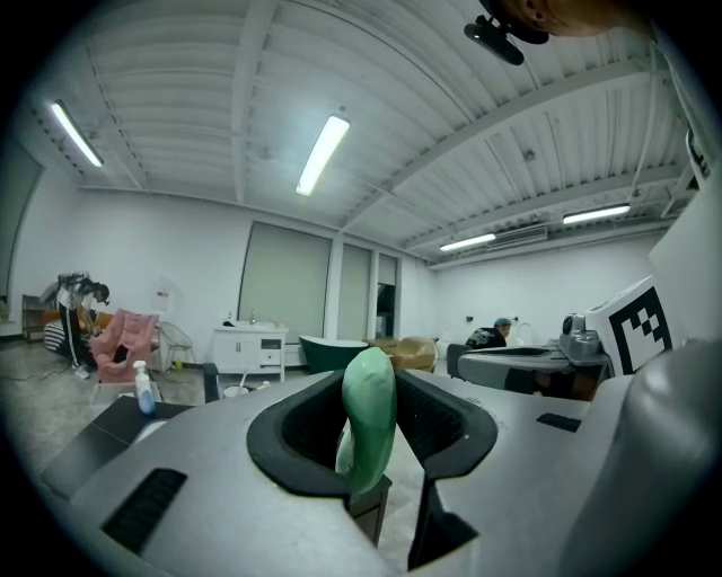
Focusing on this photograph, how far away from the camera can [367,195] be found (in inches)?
98.50

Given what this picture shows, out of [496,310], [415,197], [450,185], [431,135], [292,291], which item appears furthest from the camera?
[496,310]

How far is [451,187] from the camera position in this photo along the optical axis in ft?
6.929

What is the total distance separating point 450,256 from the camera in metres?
4.689

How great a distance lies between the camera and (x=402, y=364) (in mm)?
2510

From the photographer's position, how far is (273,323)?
2.637 metres

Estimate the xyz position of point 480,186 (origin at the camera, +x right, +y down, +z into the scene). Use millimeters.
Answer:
(1618, -1435, 1970)

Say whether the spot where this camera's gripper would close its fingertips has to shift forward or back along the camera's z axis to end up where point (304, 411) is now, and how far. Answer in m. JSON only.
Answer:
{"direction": "back", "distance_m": 0.040}

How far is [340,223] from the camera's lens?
10.718ft

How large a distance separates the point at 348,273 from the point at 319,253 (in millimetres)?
748

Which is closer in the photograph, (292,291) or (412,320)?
(292,291)

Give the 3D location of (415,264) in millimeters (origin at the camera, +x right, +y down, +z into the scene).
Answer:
(1400, -640, 4737)

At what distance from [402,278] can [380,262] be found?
0.713m

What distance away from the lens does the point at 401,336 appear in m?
4.170

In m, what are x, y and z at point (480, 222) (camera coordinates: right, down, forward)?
(2.029, -1.151, 2.629)

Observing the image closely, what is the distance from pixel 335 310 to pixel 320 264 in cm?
98.0

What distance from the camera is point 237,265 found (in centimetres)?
243.2

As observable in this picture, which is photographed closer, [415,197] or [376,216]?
[415,197]

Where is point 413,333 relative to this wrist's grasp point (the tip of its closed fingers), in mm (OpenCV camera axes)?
(1253, 1195, 4309)

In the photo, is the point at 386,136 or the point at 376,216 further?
the point at 376,216

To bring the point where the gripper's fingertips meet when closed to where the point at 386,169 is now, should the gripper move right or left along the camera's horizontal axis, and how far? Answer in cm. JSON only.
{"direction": "right", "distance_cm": 24.8}

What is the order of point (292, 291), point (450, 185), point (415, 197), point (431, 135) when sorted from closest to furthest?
point (431, 135)
point (450, 185)
point (415, 197)
point (292, 291)

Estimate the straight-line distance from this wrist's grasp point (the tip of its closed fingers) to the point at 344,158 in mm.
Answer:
2330

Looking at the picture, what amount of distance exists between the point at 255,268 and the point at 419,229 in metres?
3.292

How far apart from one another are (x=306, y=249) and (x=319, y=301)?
3.482 feet

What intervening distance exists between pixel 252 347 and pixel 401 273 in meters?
3.614

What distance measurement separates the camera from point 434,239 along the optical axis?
347.2cm
